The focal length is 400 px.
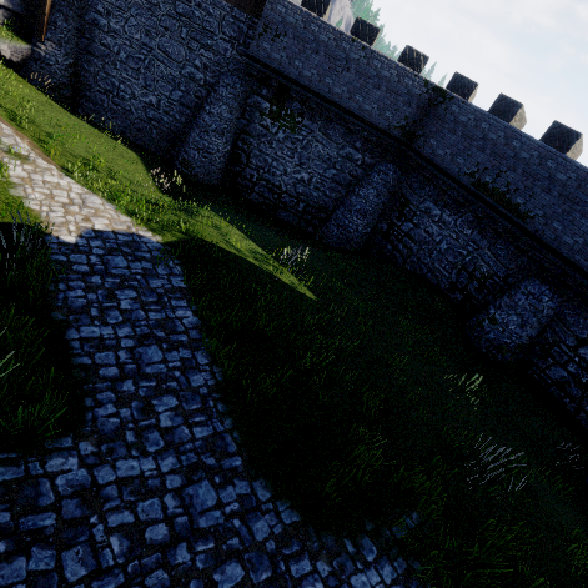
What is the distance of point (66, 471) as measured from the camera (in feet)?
18.3

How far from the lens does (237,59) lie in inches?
686

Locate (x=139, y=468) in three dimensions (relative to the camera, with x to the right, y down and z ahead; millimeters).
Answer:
(-2282, 2542, 6161)

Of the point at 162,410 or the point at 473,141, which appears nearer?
the point at 162,410

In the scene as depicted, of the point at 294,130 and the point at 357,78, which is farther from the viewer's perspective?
the point at 294,130

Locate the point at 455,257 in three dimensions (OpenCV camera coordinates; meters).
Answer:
(6.74, -1.59, 16.55)

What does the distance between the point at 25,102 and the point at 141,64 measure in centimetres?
572

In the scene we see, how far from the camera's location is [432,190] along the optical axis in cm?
1714

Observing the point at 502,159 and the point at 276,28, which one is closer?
the point at 502,159

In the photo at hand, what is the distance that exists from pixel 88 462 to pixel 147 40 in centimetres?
1893

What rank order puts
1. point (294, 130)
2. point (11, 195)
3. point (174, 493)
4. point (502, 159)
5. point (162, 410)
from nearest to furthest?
1. point (174, 493)
2. point (162, 410)
3. point (11, 195)
4. point (502, 159)
5. point (294, 130)

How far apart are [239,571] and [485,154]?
15.2 metres

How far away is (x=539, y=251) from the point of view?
13.8 metres

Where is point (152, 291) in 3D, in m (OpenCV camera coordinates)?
(-3.19, -0.10, 9.11)

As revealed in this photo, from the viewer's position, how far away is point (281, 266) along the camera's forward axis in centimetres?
1288

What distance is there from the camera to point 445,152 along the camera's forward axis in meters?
16.1

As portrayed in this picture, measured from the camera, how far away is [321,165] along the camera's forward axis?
19186mm

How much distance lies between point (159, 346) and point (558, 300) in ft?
42.8

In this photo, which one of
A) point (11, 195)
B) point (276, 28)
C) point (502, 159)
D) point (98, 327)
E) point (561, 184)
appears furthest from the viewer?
point (276, 28)

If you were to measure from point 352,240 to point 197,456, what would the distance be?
46.1ft

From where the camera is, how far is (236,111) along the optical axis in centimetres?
1823

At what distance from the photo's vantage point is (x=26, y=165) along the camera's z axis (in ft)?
34.6

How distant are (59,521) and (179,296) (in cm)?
506
